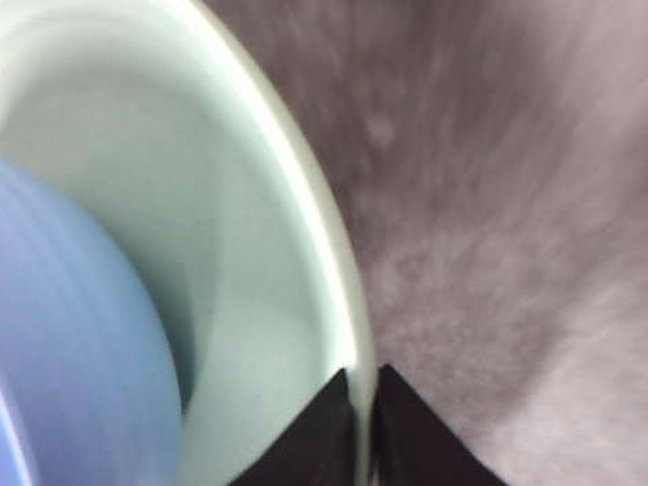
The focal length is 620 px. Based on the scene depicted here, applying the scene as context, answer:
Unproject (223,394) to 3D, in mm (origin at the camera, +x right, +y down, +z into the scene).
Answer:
(-25, 38, 157)

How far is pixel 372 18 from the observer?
16.9 cm

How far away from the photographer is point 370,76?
0.169m

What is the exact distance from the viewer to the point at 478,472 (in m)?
0.081

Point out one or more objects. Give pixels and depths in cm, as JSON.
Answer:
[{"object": "bowl", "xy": [6, 366], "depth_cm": 10.3}, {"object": "plate", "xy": [185, 184], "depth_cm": 15.6}]

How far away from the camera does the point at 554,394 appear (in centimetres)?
15.2

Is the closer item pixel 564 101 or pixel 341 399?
pixel 341 399

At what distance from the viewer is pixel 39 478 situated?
0.102 meters

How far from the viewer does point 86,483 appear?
0.111m

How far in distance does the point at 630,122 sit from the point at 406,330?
0.076m

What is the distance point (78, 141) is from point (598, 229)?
0.447ft

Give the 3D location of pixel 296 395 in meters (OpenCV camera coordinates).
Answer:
(-0.006, 0.035, 0.143)

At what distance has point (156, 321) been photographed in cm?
15.3

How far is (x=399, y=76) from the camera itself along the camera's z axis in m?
0.166

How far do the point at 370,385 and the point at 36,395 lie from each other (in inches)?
2.21

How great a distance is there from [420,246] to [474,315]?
2.3cm

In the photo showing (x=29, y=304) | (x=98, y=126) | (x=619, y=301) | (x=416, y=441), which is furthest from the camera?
(x=98, y=126)

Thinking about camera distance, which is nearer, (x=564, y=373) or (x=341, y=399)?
(x=341, y=399)
